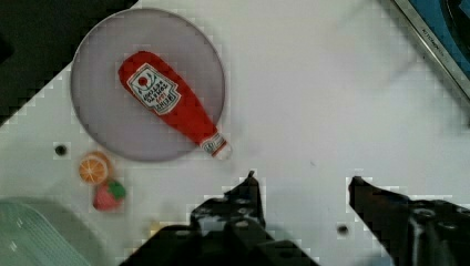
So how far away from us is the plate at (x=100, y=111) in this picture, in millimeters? 521 mm.
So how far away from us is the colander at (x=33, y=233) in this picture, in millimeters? 516 mm.
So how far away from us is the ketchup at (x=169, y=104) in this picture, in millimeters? 500 mm.
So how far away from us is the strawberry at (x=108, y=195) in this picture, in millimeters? 533 mm.
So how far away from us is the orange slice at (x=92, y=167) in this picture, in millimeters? 531 mm.
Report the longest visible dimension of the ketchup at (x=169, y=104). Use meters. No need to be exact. 0.21 m.
